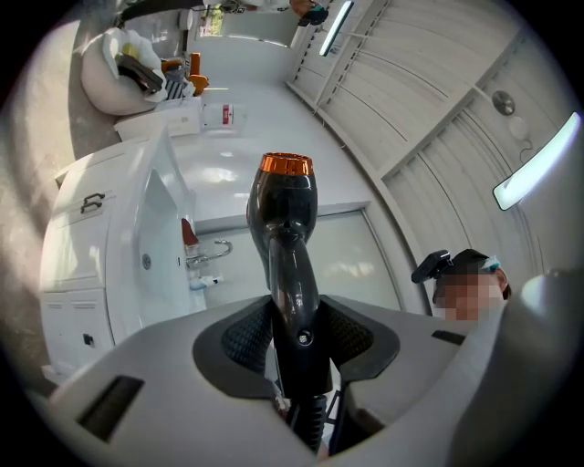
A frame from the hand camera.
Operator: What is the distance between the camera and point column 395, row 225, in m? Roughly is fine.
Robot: 1.6
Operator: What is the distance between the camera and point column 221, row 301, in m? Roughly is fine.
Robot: 0.9
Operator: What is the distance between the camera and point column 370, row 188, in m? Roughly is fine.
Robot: 1.9
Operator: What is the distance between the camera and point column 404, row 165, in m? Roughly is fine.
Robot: 1.4
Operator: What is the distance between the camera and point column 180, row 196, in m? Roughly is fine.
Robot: 0.7
